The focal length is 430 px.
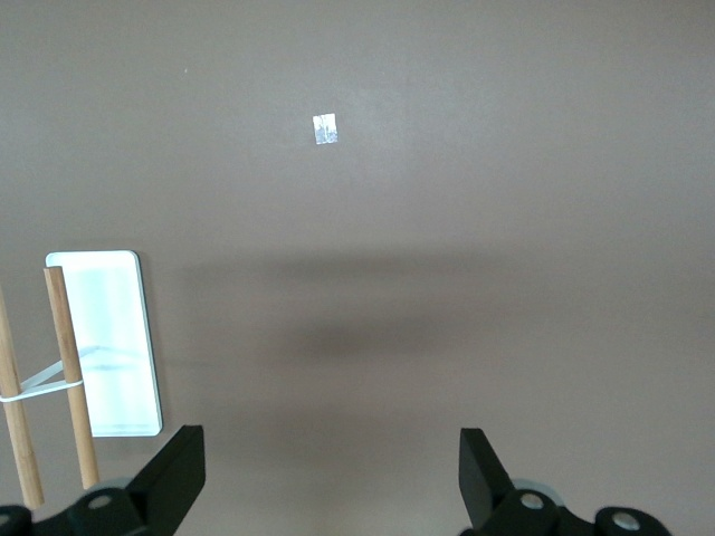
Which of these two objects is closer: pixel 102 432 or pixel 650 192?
pixel 650 192

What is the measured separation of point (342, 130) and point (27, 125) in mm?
352

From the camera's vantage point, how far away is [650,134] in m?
0.469

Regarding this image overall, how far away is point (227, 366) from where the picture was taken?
53.6 cm

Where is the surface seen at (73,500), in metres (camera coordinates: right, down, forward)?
(-0.390, 0.309, 0.581)

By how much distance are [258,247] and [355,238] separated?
11.4 cm

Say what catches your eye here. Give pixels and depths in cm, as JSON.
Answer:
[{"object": "white tray", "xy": [106, 341], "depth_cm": 52.7}]

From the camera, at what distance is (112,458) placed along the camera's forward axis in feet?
1.859

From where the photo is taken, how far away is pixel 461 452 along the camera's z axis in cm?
14.3

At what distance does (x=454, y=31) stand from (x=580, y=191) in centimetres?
22.2

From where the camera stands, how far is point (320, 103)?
0.469 meters

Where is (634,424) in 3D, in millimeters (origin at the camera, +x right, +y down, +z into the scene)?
(346, 193, 543)

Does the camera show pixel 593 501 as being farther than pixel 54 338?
Yes

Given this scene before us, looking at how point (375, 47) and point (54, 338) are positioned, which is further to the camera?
point (54, 338)

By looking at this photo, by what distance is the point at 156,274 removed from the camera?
51.3 centimetres

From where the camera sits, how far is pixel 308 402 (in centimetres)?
54.5

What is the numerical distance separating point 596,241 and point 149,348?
1.797ft

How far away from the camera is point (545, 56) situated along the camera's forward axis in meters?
0.454
